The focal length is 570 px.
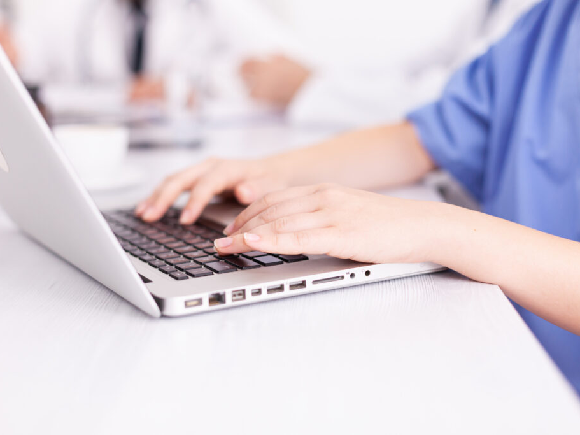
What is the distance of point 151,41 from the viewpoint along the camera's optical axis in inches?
132

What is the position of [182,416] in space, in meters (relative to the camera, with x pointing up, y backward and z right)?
(-0.09, -0.26, -0.05)

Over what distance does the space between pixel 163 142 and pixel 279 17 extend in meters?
2.55

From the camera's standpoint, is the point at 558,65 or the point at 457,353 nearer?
the point at 457,353

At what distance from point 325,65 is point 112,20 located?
1.60m

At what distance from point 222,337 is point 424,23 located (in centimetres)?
268

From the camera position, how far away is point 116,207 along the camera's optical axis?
0.64 metres

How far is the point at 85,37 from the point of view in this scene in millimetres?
3208

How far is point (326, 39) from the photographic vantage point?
324 cm

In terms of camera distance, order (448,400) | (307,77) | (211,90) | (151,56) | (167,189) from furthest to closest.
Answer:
(151,56) → (211,90) → (307,77) → (167,189) → (448,400)

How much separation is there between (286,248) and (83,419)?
0.18m

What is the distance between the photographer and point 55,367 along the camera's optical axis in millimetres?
307

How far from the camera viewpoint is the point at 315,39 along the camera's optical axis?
3288 mm

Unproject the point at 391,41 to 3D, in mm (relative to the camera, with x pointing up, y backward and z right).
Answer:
(891, -2889, 515)

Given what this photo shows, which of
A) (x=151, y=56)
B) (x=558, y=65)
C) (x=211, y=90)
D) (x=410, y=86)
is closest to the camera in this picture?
(x=558, y=65)

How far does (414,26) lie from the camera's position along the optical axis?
278cm

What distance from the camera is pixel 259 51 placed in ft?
8.70

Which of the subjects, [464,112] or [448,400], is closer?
[448,400]

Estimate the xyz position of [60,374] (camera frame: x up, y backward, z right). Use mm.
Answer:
(-82, -300, -121)

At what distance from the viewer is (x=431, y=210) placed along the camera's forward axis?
432 mm

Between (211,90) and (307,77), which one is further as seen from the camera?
(211,90)

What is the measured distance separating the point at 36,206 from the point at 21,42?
9.75ft

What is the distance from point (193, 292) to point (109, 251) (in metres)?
0.06
